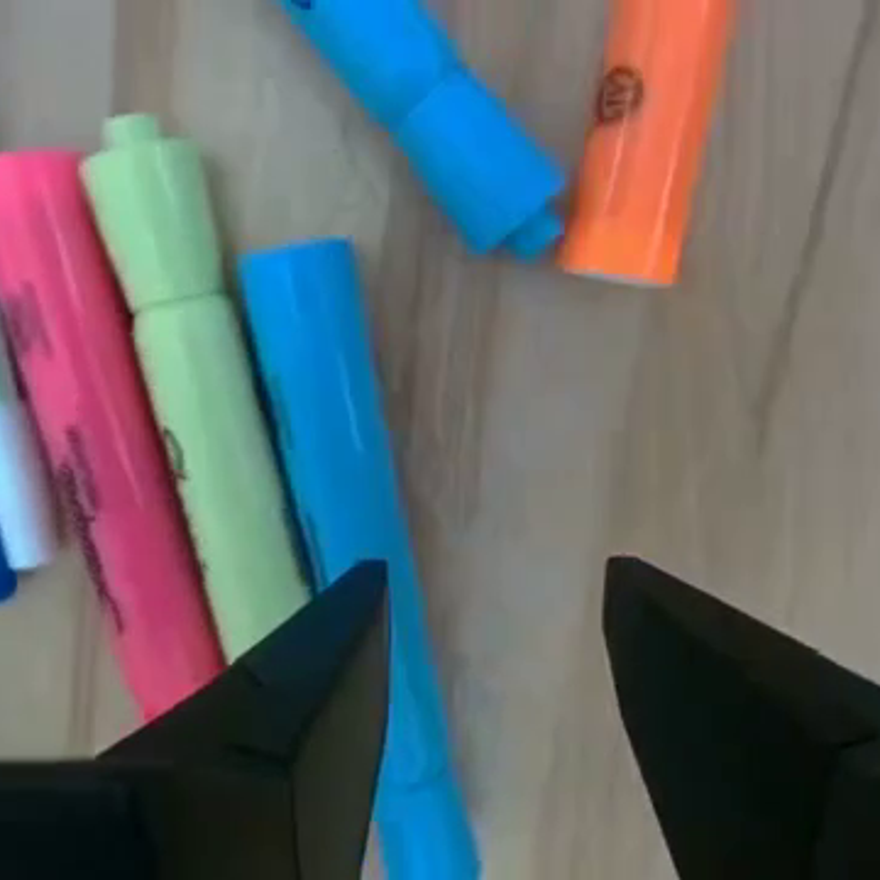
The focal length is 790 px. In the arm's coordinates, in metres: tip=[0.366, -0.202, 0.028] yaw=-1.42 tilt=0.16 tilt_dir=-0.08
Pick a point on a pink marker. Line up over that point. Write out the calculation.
Pink marker: at (79, 416)
Going straight down, the gripper lands at: (462, 510)
Gap right in the image: about -0.064 m
Gap up in the image: about 0.021 m
Image right, in the arm's axes = (cos(yaw), sin(yaw)) = (cos(-1.42), sin(-1.42)) = (0.150, -0.989)
Image up, in the arm's axes = (-sin(yaw), cos(yaw)) = (0.989, 0.150)
Move = gap right * image right + gap up * image up = -0.064 * (0.150, -0.989) + 0.021 * (0.989, 0.150) = (0.011, 0.066) m
Target = tip + move = (0.366, -0.202) + (0.011, 0.066) = (0.377, -0.136) m
Length of the move = sqrt(0.011^2 + 0.066^2) = 0.067 m
Lined up before moving (within 0.02 m)? 0.067 >= 0.02, so no
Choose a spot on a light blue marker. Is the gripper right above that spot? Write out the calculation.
Light blue marker: at (348, 492)
Going straight down, the gripper lands at: (462, 510)
Gap right in the image: about -0.020 m
Gap up in the image: about 0.008 m
Image right, in the arm's axes = (cos(yaw), sin(yaw)) = (cos(-1.42), sin(-1.42)) = (0.150, -0.989)
Image up, in the arm's axes = (-sin(yaw), cos(yaw)) = (0.989, 0.150)
Move = gap right * image right + gap up * image up = -0.020 * (0.150, -0.989) + 0.008 * (0.989, 0.150) = (0.005, 0.021) m
Target = tip + move = (0.366, -0.202) + (0.005, 0.021) = (0.371, -0.181) m
Length of the move = sqrt(0.005^2 + 0.021^2) = 0.022 m
Lined up (within 0.02 m)? 0.022 >= 0.02, so no
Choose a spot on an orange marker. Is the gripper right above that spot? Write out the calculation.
Orange marker: at (651, 133)
Going straight down, the gripper lands at: (462, 510)
Gap right in the image: about 0.026 m
Gap up in the image: about 0.064 m
Image right, in the arm's axes = (cos(yaw), sin(yaw)) = (cos(-1.42), sin(-1.42)) = (0.150, -0.989)
Image up, in the arm's axes = (-sin(yaw), cos(yaw)) = (0.989, 0.150)
Move = gap right * image right + gap up * image up = 0.026 * (0.150, -0.989) + 0.064 * (0.989, 0.150) = (0.067, -0.016) m
Target = tip + move = (0.366, -0.202) + (0.067, -0.016) = (0.433, -0.218) m
Length of the move = sqrt(0.067^2 + (-0.016)^2) = 0.069 m
Lined up (within 0.02 m)? 0.069 >= 0.02, so no
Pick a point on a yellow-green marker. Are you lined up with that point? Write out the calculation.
Yellow-green marker: at (194, 394)
Going straight down, the gripper lands at: (462, 510)
Gap right in the image: about -0.045 m
Gap up in the image: about 0.024 m
Image right, in the arm's axes = (cos(yaw), sin(yaw)) = (cos(-1.42), sin(-1.42)) = (0.150, -0.989)
Image up, in the arm's axes = (-sin(yaw), cos(yaw)) = (0.989, 0.150)
Move = gap right * image right + gap up * image up = -0.045 * (0.150, -0.989) + 0.024 * (0.989, 0.150) = (0.017, 0.048) m
Target = tip + move = (0.366, -0.202) + (0.017, 0.048) = (0.383, -0.154) m
Length of the move = sqrt(0.017^2 + 0.048^2) = 0.051 m
Lined up (within 0.02 m)? 0.051 >= 0.02, so no
